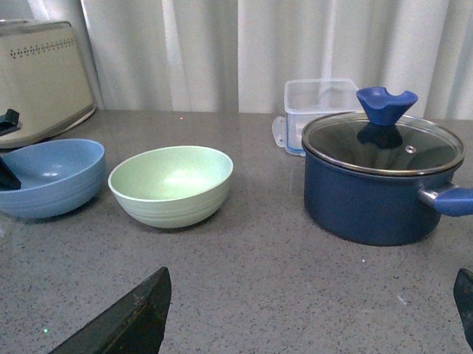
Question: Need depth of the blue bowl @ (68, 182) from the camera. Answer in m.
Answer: 0.360 m

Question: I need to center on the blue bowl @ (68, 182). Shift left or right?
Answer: left

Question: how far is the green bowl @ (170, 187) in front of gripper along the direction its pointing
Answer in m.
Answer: 0.302 m

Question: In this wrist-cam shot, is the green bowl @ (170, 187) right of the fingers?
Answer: no

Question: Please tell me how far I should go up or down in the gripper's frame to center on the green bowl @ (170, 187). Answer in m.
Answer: 0.131 m down

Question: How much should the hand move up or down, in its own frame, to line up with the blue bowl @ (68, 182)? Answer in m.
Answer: 0.095 m down

